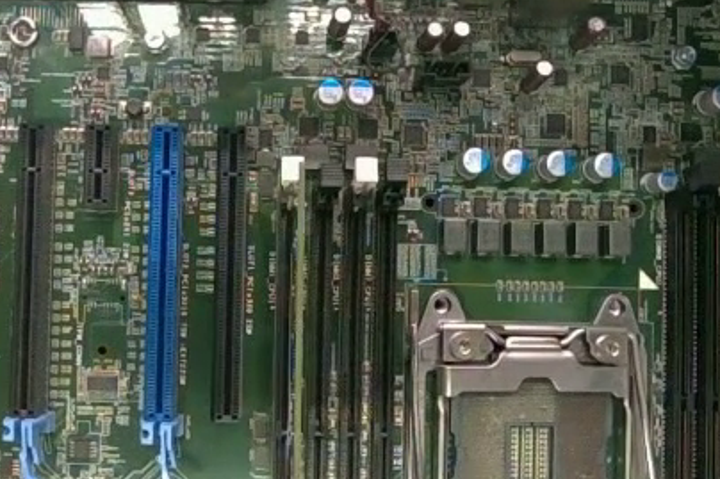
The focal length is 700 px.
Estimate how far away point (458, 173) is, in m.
0.22
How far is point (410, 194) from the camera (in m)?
0.22
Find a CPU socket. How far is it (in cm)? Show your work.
Location: (530, 474)
Edge pixels: (406, 453), (652, 458)
Size in pixels = √((652 - 406)² + (458 - 453)²) = 246 px
Physical size ≈ 7.8 cm
Depth = focal length × physical size / size in pixels = 700 × 7.8 / 246 = 22.2 cm
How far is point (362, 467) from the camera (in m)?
0.22
